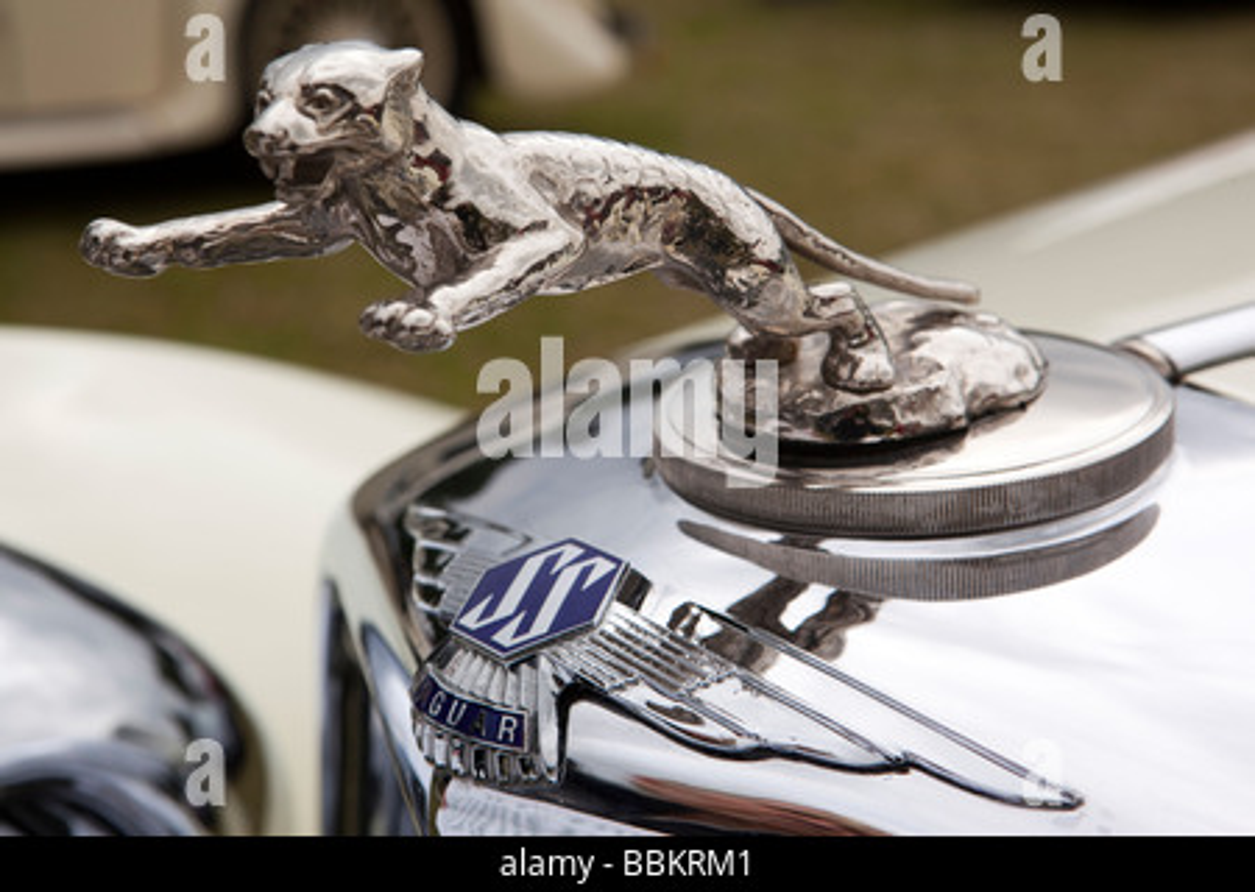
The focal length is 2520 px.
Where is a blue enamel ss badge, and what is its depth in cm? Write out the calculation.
Location: (539, 600)
Edges: (458, 636), (623, 561)
Size in pixels = √((623 - 458)² + (636 - 561)²) = 181 px
Physical size ≈ 3.3 cm
Distance = focal length × physical size / size in pixels = 2520 × 3.3 / 181 = 45.9 cm
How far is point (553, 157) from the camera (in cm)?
42.5
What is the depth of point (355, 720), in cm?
53.9
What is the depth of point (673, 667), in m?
0.44
